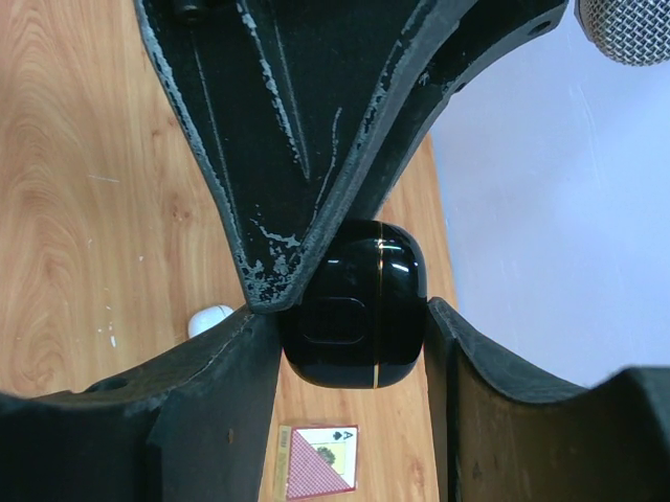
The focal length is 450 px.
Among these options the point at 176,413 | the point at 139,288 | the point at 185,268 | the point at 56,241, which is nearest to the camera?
the point at 176,413

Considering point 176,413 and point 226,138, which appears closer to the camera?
point 176,413

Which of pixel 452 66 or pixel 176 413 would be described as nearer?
pixel 176 413

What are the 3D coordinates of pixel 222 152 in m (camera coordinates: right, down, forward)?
(-0.026, -0.023, 0.109)

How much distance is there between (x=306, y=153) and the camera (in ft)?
0.34

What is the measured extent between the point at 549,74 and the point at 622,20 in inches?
20.23

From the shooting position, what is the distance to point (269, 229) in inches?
4.38

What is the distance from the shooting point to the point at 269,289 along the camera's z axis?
4.52 inches

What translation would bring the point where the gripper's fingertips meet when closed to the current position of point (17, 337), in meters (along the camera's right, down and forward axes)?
(-0.224, 0.042, 0.177)

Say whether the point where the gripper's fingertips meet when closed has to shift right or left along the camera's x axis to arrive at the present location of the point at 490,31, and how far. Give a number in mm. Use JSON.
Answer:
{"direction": "right", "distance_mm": 39}

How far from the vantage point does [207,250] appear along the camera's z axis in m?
0.43

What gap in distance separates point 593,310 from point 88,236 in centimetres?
56.6

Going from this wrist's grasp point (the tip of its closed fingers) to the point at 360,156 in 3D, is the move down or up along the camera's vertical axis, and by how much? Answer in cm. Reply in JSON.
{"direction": "up", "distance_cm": 3.9}

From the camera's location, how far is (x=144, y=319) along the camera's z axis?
0.38m

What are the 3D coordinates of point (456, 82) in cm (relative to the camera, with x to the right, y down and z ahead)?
(3.7, -5.1, 13.3)

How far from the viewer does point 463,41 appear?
129 millimetres

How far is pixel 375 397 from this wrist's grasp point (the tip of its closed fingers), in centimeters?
42.7

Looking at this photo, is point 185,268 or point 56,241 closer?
point 56,241

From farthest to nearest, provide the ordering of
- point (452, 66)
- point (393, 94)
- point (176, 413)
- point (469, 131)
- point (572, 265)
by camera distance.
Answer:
point (469, 131) → point (572, 265) → point (452, 66) → point (393, 94) → point (176, 413)

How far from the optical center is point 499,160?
25.48 inches

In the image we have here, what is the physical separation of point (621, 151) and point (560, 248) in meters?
0.14

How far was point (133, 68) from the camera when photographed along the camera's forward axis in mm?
417

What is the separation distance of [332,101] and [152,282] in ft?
1.10

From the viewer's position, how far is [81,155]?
374 mm

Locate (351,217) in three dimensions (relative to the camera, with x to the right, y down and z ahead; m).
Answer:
(0.006, -0.011, 0.144)

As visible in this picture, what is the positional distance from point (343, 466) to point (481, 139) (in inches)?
19.42
